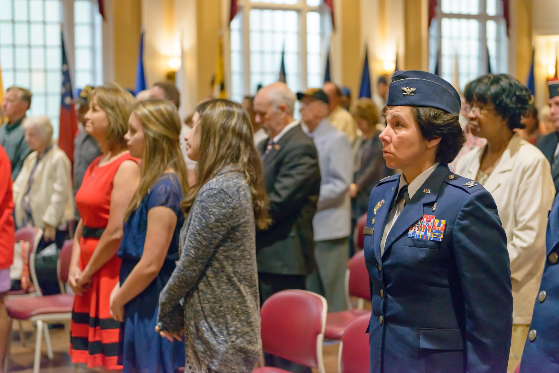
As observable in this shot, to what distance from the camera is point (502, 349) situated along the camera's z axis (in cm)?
139

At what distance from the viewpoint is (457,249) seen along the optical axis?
1377mm

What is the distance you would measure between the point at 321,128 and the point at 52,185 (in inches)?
88.2

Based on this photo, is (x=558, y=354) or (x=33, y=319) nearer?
(x=558, y=354)

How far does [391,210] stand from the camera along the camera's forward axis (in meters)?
1.59

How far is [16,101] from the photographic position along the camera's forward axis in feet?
16.5

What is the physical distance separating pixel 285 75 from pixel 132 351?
21.3 ft

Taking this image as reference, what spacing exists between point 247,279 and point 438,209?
74cm

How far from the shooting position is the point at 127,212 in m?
2.28

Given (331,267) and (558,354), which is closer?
(558,354)

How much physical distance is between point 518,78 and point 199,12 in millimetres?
7991

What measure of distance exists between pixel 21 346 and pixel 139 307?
2.62 metres

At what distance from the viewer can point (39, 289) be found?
160 inches

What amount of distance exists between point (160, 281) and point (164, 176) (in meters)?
0.42

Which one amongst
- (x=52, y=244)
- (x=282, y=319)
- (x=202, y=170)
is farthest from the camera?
(x=52, y=244)

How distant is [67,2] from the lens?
30.2 feet

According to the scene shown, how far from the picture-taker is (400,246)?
4.79ft

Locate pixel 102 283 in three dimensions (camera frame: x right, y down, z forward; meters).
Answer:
(-0.78, 0.43, 2.51)

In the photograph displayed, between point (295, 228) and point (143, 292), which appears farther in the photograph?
point (295, 228)

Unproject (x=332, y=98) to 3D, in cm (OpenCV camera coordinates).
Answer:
(52, -86, 557)

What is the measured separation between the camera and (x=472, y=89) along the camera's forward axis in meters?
2.23

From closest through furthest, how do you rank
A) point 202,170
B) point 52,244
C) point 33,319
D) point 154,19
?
point 202,170 < point 33,319 < point 52,244 < point 154,19

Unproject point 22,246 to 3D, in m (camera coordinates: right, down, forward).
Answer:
(-1.79, 0.42, 3.97)
